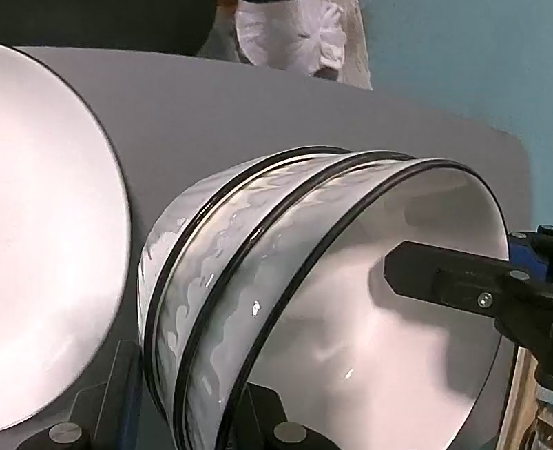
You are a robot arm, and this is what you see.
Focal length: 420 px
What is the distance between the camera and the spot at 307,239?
3.2 inches

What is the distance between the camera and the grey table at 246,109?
8.9 inches

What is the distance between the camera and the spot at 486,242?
5.3 inches

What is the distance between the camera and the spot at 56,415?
6.1 inches

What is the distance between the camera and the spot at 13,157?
5.4 inches

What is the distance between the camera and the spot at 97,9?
15.0 inches

